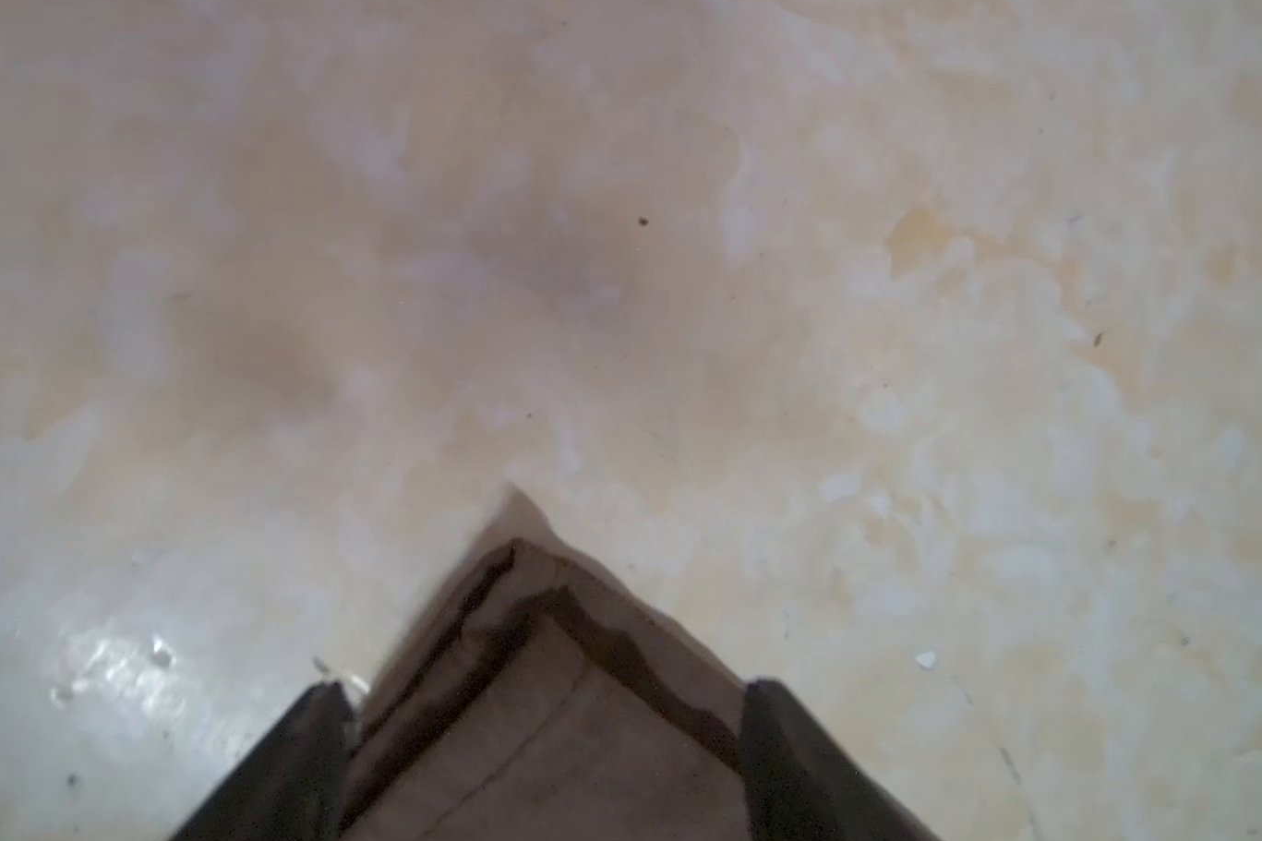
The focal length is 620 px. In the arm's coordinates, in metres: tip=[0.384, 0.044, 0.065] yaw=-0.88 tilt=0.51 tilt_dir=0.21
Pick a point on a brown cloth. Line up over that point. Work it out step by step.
Brown cloth: at (546, 792)
Where the gripper would land: (485, 589)
Gap right in the picture ≈ 0.015 m
Gap up in the picture ≈ -0.048 m
Picture right, in the arm's axes = (cos(yaw), sin(yaw)) = (cos(-0.88), sin(-0.88)) = (0.637, -0.771)
Picture up, in the arm's axes = (-sin(yaw), cos(yaw)) = (0.771, 0.637)
Move = gap right * picture right + gap up * picture up = 0.015 * (0.637, -0.771) + (-0.048) * (0.771, 0.637) = (-0.027, -0.042) m
Goal = tip + move = (0.384, 0.044) + (-0.027, -0.042) = (0.357, 0.002) m
Distance to move = sqrt((-0.027)^2 + (-0.042)^2) = 0.050 m
Lined up before moving (within 0.02 m)? 0.050 >= 0.02, so no
